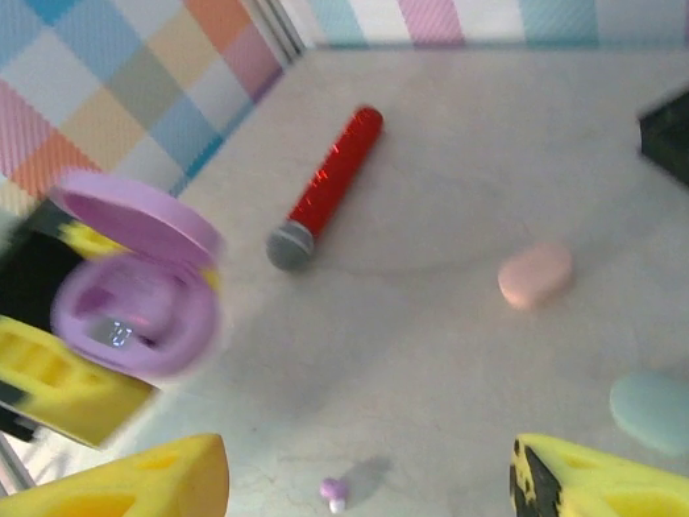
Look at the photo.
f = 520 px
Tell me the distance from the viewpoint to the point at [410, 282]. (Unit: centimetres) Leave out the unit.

48.7

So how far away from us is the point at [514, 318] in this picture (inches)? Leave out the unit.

16.4

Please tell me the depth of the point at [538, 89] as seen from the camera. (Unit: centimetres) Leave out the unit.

56.7

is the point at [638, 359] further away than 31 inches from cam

No.

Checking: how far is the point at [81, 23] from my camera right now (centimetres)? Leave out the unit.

68.1

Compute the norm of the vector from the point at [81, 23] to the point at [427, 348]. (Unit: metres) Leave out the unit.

0.613

